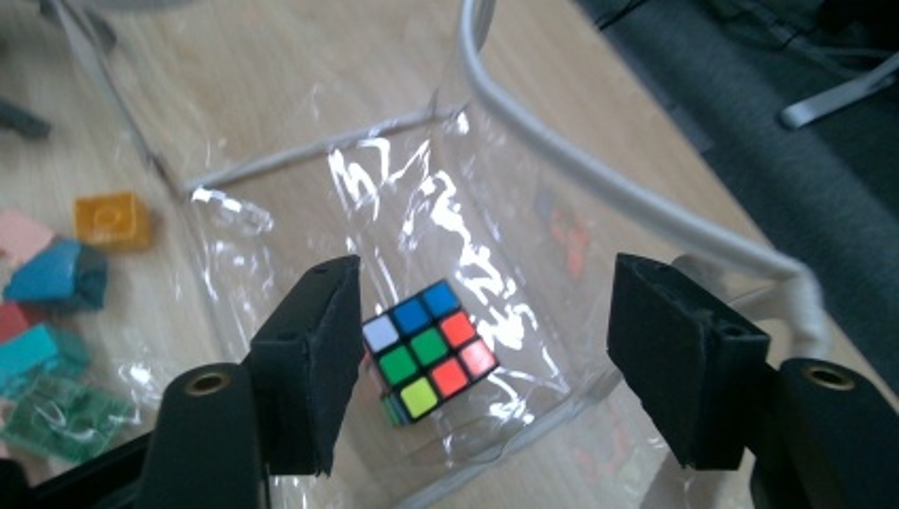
If the colour cube at (431, 355) rolls and bumps the dark-blue block at (58, 281), does the dark-blue block at (58, 281) get pushed right or left as the camera sees it?
a: left b: right
Answer:
a
Would denying that the teal block at (47, 350) is to the left of the colour cube at (431, 355) be a mistake?
a: yes b: no
Answer:
a
Would cropping away the right half of the photo leave the dark-blue block at (58, 281) in it?
a: no b: yes
Answer:
b
Sweeping your eyes across from the right edge, would the orange block at (111, 215) be seen after or before the midpoint?
a: after b: before
Answer:
a
To drag a selection box from the center of the teal block at (47, 350) to the center of the orange block at (111, 215) in top-origin pixel coordinates, would the y displacement be positive or negative?
a: negative b: positive
Answer:
a
